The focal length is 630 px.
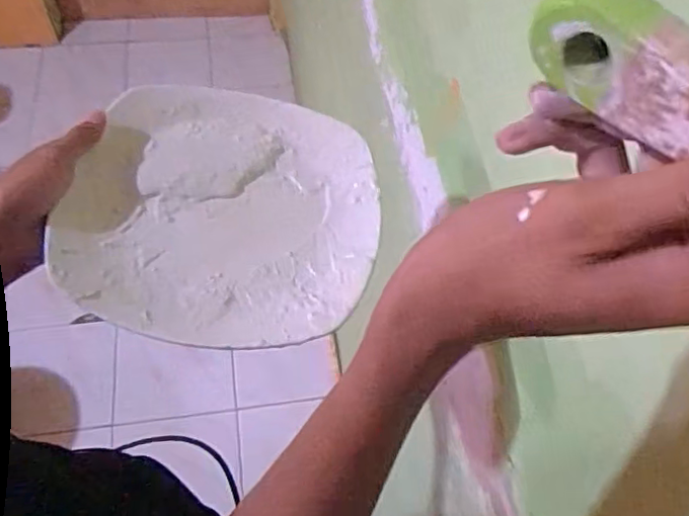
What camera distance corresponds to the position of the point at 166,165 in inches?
19.65

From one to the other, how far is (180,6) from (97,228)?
7.446 ft

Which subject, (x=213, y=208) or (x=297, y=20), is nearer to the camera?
(x=213, y=208)

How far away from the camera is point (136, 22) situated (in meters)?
2.468

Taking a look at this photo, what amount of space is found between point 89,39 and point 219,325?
2381 mm

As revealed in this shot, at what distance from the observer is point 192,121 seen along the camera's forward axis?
0.523 m

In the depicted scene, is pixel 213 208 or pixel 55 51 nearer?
pixel 213 208

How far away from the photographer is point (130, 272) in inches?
17.36

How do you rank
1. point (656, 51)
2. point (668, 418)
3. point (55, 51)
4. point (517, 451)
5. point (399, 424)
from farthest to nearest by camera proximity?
1. point (55, 51)
2. point (517, 451)
3. point (668, 418)
4. point (399, 424)
5. point (656, 51)

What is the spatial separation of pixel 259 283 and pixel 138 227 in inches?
3.97

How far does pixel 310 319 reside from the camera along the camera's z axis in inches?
17.27

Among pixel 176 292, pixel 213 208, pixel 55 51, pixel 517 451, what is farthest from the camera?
pixel 55 51

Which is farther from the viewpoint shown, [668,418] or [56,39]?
[56,39]

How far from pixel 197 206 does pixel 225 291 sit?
0.079 meters

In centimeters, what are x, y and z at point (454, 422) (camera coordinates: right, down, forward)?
(12.3, 18.4, 70.3)

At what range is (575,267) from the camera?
175 mm

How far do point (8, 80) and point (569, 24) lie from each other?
2.575 m

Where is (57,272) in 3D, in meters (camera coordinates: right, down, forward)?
(-0.190, 0.010, 0.416)

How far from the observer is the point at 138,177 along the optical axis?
0.487 meters

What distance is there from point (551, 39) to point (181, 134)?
389 mm

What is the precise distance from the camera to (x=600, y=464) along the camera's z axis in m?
0.443

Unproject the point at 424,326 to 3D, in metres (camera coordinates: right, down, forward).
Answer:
(0.027, 0.024, 0.217)

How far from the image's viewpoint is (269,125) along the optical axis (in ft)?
1.746
